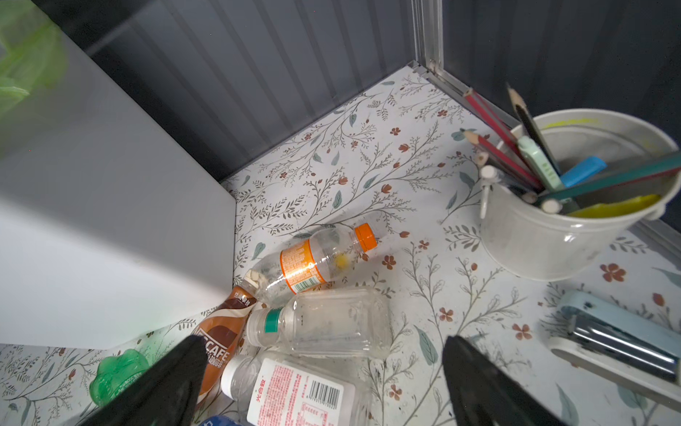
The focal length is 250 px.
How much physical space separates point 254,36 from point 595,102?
0.46m

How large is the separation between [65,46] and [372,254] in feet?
1.32

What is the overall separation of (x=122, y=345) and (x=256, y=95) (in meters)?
0.47

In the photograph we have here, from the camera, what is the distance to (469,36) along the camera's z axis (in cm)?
40.0

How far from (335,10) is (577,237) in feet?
1.44

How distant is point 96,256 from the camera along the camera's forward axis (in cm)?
20.9

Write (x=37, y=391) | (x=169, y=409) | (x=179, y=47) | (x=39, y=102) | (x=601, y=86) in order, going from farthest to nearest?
1. (x=37, y=391)
2. (x=179, y=47)
3. (x=601, y=86)
4. (x=39, y=102)
5. (x=169, y=409)

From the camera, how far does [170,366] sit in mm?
74

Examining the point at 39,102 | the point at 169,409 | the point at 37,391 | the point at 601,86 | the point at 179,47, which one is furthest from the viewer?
the point at 37,391

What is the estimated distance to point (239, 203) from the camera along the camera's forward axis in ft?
1.52

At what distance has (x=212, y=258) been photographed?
1.128 ft

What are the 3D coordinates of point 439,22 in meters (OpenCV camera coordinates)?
(0.176, -0.320, 0.445)

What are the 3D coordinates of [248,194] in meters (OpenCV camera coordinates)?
(-0.182, -0.033, 0.467)

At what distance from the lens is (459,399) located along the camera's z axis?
88 millimetres

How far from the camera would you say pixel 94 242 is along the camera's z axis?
8.03 inches

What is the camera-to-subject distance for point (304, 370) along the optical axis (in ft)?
0.79

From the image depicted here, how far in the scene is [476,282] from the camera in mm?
268

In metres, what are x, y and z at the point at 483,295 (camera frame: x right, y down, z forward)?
(0.143, 0.078, 0.260)

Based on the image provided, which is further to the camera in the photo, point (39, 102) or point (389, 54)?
point (389, 54)

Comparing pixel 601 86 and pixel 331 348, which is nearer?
pixel 331 348

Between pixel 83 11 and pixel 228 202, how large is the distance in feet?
1.00

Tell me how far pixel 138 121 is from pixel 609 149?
484mm

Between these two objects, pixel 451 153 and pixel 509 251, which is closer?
pixel 509 251
